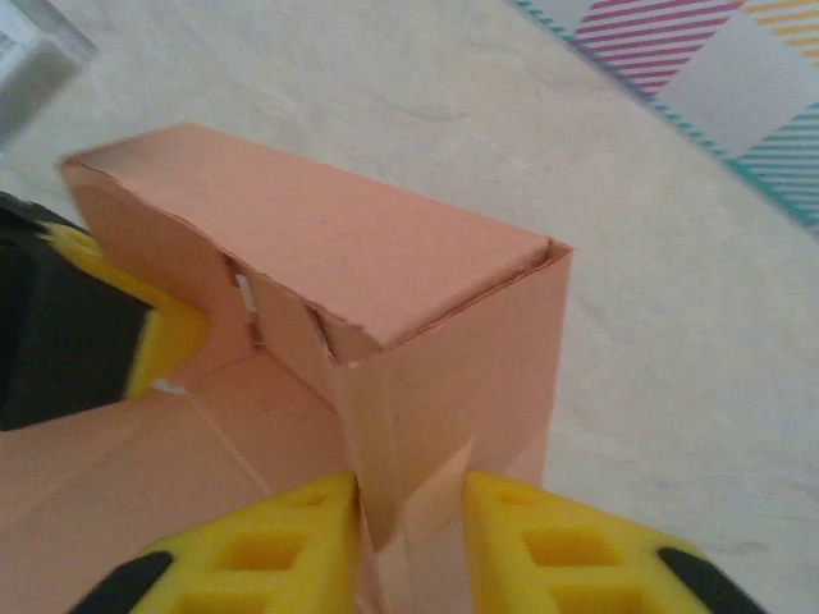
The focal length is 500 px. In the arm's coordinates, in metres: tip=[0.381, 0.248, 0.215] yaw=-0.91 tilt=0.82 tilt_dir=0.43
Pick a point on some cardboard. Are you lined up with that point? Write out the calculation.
Cardboard: at (390, 348)
Spot straight below the gripper: (411, 498)
Gap right in the picture ≈ -0.010 m
Gap up in the picture ≈ 0.021 m
Picture right, in the arm's axes = (cos(yaw), sin(yaw)) = (cos(-0.91), sin(-0.91)) = (0.614, -0.790)
Picture up, in the arm's axes = (-sin(yaw), cos(yaw)) = (0.790, 0.614)
Move = gap right × picture right + gap up × picture up = -0.010 × (0.614, -0.790) + 0.021 × (0.790, 0.614) = (0.010, 0.021) m
Goal = tip + move = (0.381, 0.248) + (0.010, 0.021) = (0.391, 0.269) m
Length of the move = √(0.010² + 0.021²) = 0.023 m
Lined up (within 0.02 m)? 0.023 ≥ 0.02, so no
